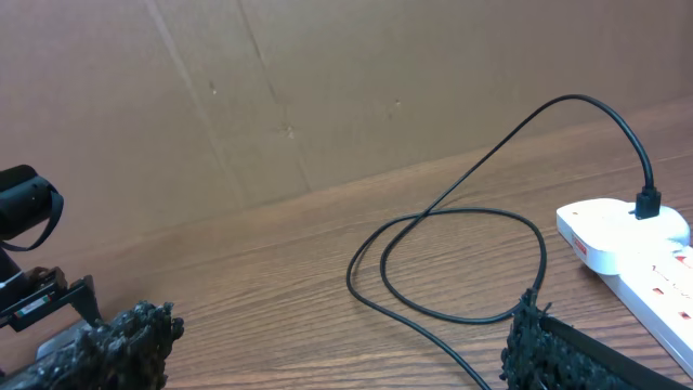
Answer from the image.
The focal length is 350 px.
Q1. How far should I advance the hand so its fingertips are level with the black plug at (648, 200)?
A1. 163 mm more.

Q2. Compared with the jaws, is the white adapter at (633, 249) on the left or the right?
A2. From what I can see, right.

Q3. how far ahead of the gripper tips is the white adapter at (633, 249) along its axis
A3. Roughly 149 mm.

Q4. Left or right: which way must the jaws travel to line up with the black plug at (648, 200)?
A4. Easy: right.

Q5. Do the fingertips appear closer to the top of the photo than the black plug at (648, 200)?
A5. No.

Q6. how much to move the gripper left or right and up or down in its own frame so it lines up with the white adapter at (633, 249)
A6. Go 216 mm right and 74 mm down.

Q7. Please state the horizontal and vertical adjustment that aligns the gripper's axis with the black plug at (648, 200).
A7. The gripper should go 225 mm right and 41 mm down.

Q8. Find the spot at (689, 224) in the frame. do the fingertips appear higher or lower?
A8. The fingertips are lower in the frame.

